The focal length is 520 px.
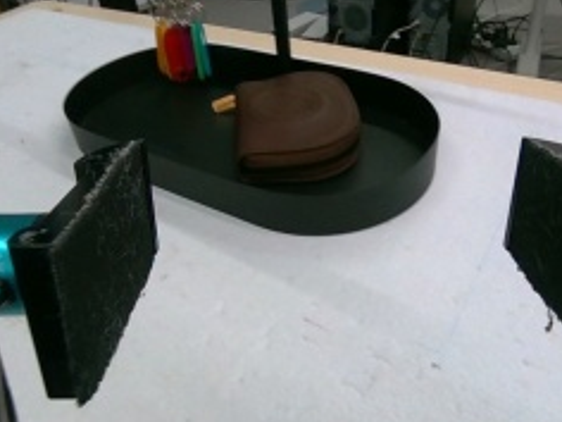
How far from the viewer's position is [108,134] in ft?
1.35

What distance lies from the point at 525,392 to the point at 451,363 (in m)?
0.03

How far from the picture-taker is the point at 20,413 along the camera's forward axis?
0.23 m

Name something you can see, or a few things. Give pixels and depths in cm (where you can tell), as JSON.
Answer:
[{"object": "brown pouch", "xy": [298, 127], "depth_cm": 33.7}, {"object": "black oval tray", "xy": [406, 170]}]

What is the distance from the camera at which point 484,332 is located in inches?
9.42

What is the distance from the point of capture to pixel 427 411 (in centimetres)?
21.3

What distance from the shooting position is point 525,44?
1.66 m

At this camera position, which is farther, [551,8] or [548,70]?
[551,8]

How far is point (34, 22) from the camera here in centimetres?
65.8

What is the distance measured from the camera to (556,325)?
23.8 cm

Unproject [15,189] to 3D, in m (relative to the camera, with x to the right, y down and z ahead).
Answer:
(-0.188, -0.015, 0.368)

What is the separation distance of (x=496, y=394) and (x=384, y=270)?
8.2 cm

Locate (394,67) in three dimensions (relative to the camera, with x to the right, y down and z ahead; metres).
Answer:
(0.107, -0.135, 0.483)

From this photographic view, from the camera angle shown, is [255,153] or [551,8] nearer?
[255,153]

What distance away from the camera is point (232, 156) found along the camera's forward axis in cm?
37.1

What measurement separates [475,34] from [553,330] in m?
1.91

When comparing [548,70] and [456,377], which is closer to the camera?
[456,377]

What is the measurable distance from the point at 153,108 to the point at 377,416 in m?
0.32
